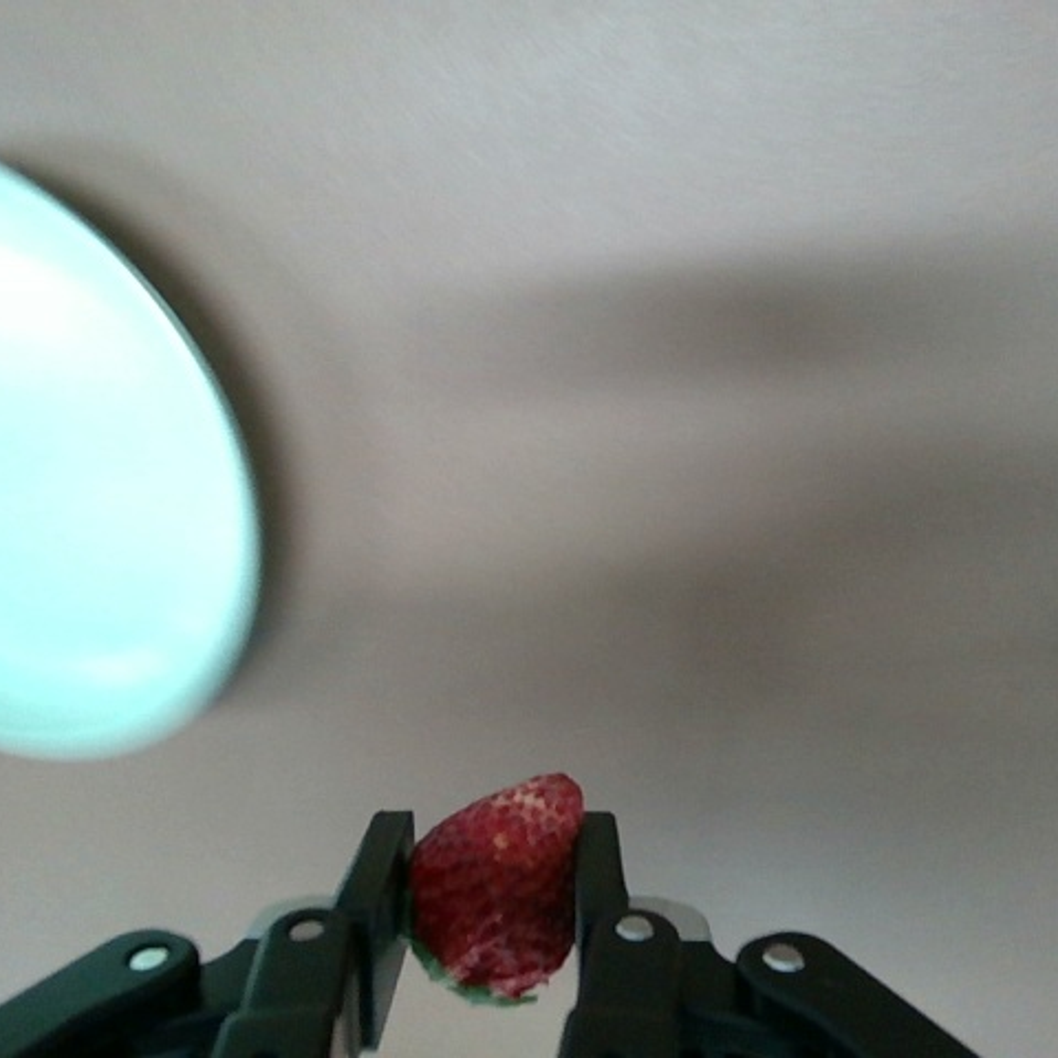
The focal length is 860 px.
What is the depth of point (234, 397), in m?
0.261
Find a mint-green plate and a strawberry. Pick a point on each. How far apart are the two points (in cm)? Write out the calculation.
Mint-green plate: pixel (45, 523), depth ~ 28.5 cm
Strawberry: pixel (490, 871), depth ~ 13.7 cm
Offset in the image plane ~ 17.0 cm
Depth offset = 28.5 - 13.7 = 14.8 cm
Total distance = sqrt(offset in the image plane**2 + depth offset**2) = sqrt(17.0**2 + 14.8**2) = 22.5 cm
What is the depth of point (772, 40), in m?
0.200
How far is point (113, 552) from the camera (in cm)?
28.4
